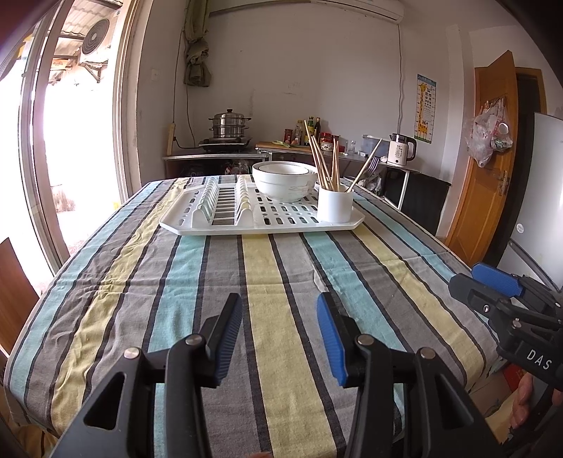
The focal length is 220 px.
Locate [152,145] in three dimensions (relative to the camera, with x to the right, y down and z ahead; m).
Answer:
(-0.784, -0.605, 1.096)

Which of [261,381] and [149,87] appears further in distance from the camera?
[149,87]

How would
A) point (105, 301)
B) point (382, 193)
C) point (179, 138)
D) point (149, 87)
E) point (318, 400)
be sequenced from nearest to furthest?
1. point (318, 400)
2. point (105, 301)
3. point (149, 87)
4. point (179, 138)
5. point (382, 193)

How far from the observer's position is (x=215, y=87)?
4.626 ft

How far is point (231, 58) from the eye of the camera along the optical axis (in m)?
1.28

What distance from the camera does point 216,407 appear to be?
12.2 centimetres

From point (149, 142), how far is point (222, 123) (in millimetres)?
515

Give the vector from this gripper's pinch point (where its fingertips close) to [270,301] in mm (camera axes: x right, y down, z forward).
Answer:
(-8, 29, 101)

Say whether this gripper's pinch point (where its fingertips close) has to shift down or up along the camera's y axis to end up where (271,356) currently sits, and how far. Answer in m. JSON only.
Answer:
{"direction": "down", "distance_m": 0.065}

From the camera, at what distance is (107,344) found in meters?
0.15

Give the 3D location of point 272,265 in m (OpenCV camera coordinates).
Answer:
(-0.007, 0.031, 0.289)

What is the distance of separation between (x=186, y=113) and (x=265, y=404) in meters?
1.85

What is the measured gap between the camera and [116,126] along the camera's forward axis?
84.3cm

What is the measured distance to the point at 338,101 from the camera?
1.47m

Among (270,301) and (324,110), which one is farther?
(324,110)

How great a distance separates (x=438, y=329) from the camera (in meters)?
0.19

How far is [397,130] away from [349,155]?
67.0 centimetres

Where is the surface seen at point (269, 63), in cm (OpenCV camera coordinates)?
(-7.1, -145.5, 132.7)

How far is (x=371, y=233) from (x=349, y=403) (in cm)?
32.5

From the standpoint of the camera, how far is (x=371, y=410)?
4.1 cm

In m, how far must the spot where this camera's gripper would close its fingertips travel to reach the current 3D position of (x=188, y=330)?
0.11

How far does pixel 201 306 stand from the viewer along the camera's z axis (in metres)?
0.21

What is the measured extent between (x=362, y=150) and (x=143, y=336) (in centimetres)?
186.9

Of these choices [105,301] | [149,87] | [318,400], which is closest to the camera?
[318,400]

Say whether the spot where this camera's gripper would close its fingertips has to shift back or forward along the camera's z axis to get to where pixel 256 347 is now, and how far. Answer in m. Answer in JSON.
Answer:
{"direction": "forward", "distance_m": 0.047}

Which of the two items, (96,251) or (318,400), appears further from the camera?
(96,251)

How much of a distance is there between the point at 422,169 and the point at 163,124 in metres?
2.25
